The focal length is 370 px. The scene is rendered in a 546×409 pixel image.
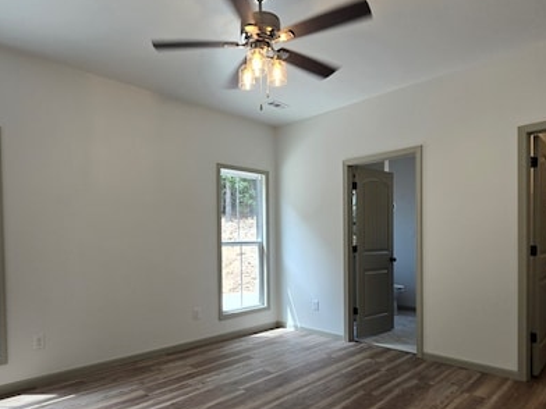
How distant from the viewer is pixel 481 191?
3625 mm

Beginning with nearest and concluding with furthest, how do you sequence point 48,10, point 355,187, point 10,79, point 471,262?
point 48,10 → point 10,79 → point 471,262 → point 355,187

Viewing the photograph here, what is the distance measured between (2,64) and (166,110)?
1.54m

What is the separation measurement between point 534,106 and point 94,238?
13.4ft

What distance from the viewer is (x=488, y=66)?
368cm

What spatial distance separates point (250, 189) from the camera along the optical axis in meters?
5.15

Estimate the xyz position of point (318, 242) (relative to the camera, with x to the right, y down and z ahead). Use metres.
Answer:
(0.56, 0.53, 4.79)

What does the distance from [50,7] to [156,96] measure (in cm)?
155

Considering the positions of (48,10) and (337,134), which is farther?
(337,134)

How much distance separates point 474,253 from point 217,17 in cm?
302

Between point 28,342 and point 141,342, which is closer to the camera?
point 28,342

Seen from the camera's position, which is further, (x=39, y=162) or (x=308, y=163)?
(x=308, y=163)

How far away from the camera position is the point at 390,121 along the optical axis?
4.26 metres

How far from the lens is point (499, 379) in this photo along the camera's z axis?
3.26 metres

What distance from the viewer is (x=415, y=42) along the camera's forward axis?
323cm

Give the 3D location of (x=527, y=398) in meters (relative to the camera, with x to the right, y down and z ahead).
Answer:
(1.96, 1.53, 2.86)

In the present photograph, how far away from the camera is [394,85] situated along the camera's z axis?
13.5 feet

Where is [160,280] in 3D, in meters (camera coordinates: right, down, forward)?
(-1.26, 0.85, 3.87)

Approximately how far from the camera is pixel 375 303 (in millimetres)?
4716

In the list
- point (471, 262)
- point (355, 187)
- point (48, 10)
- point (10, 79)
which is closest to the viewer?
point (48, 10)

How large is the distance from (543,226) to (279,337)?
3.02 m

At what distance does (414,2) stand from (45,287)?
3592 mm

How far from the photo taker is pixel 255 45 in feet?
7.40
